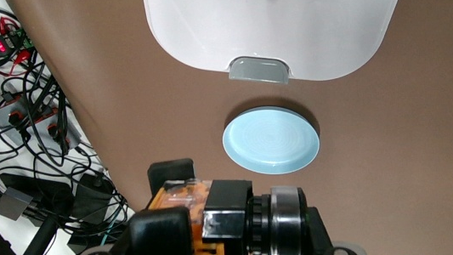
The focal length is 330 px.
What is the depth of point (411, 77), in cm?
53.2
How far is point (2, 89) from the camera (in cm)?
64.7
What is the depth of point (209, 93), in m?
0.595
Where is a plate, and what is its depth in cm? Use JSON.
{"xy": [269, 140], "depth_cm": 65.1}
